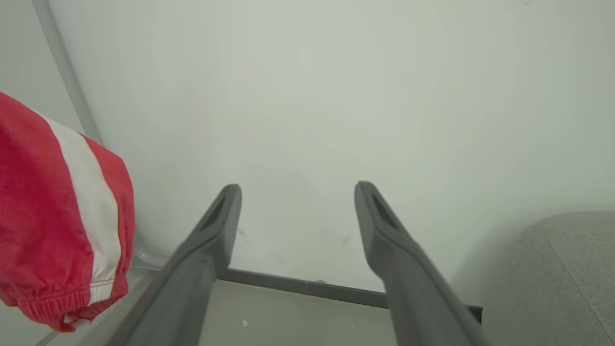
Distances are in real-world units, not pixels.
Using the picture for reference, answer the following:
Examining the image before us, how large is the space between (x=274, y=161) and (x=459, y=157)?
327 millimetres

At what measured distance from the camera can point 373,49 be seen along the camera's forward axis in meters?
0.45

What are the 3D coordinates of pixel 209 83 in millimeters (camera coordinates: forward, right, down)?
(542, -188, -172)

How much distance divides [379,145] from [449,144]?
4.28 inches

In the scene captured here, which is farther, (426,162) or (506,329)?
(426,162)

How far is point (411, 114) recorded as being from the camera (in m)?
0.47

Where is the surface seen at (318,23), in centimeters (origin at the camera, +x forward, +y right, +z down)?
(44.9, 1.7, -23.0)

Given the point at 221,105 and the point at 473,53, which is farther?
the point at 221,105

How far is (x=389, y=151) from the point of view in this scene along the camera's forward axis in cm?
51.2

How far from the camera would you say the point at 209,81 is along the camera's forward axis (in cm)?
53.9

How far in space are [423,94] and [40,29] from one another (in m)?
0.76

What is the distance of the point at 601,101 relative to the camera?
40.1cm

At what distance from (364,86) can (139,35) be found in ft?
1.45

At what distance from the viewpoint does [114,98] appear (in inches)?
24.19

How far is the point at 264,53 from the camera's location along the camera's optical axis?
1.613ft

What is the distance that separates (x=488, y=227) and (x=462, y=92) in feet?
0.82

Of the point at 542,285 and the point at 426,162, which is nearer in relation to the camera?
the point at 542,285

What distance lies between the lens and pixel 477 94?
438mm

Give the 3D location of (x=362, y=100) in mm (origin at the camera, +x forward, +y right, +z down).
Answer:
(485, 90, -118)

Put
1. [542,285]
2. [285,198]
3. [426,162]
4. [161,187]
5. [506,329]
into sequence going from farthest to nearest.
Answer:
[161,187] → [285,198] → [426,162] → [506,329] → [542,285]

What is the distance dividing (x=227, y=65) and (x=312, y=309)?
1.916 ft

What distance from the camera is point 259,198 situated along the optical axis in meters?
0.64

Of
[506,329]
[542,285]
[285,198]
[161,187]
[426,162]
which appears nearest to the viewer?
[542,285]
